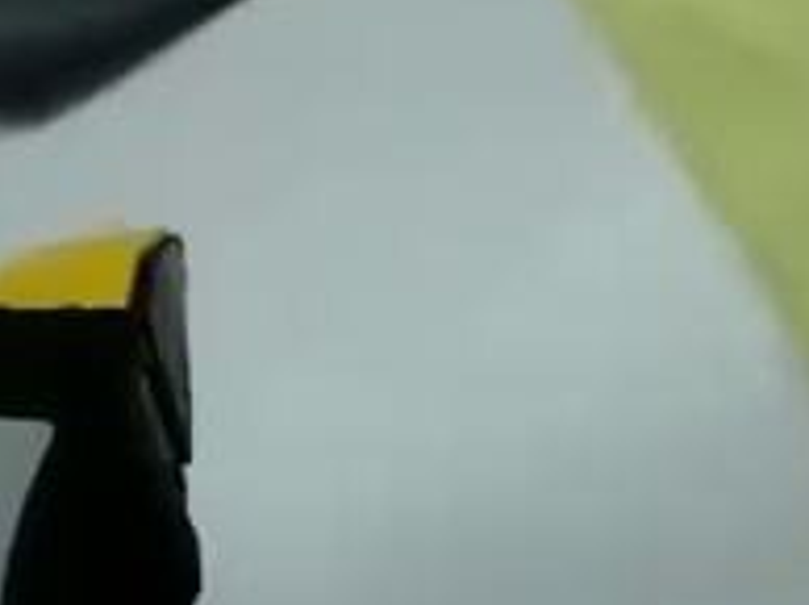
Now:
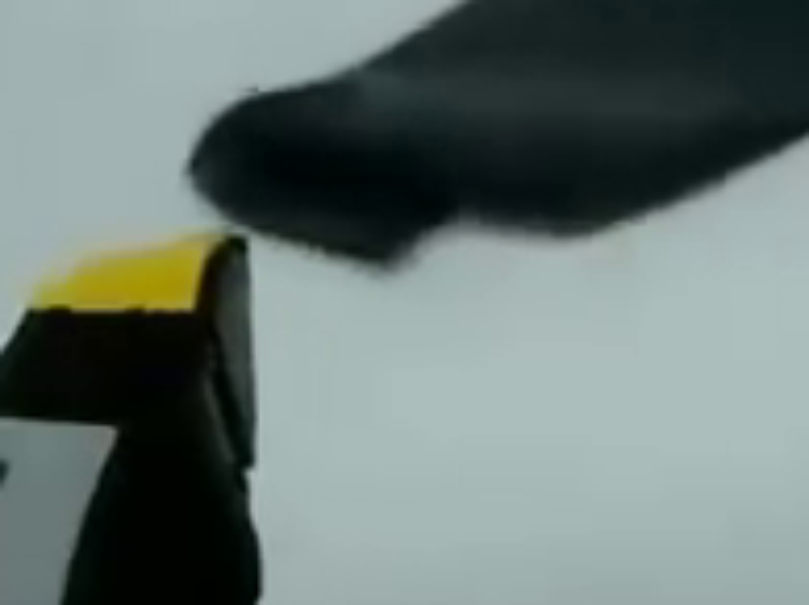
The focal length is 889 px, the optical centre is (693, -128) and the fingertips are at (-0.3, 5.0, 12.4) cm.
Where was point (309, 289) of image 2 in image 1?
out of view
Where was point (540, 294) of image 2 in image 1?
[20, 176]
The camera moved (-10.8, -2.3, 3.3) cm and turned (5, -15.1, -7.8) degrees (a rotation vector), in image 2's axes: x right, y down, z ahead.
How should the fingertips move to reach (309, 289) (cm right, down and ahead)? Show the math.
In image 1: out of view, so can't triangulate
Estimated depth ~ 19.6 cm
Right of the camera ~ -9.9 cm
Down from the camera ~ 10.8 cm
Offset = (right, down, depth) - fingertips = (-9.9, 10.8, 19.6) - (-0.3, 5.0, 12.4) = (-9.6, 5.8, 7.2) cm
Would closing now pinch that exact spot? no
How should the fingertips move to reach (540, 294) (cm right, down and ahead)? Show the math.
In image 1: (20, 176)
Lens distortion: too large to triangulate
Estimated depth ~ 19.6 cm
Right of the camera ~ -3.7 cm
Down from the camera ~ 10.2 cm
Offset = (right, down, depth) - fingertips = (-3.7, 10.2, 19.6) - (-0.3, 5.0, 12.4) = (-3.4, 5.2, 7.2) cm
Would closing now pinch that exact spot? no
